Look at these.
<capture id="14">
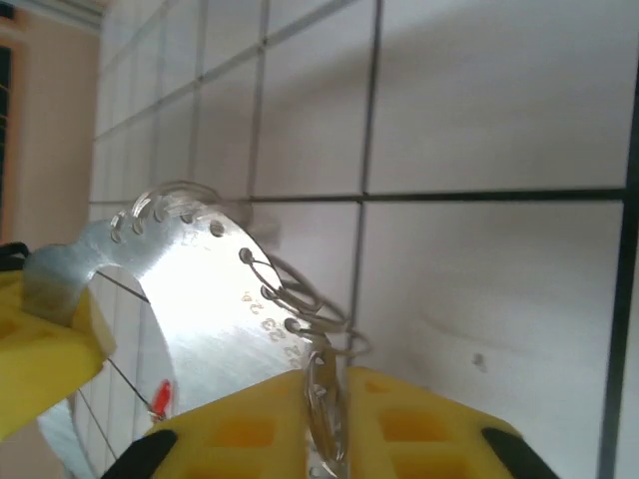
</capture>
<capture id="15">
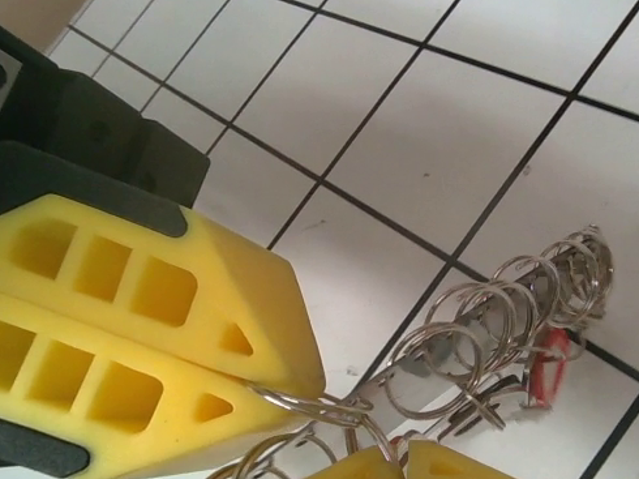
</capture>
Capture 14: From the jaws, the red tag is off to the left as seen in the photo.
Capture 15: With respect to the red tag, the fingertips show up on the left side of the frame.
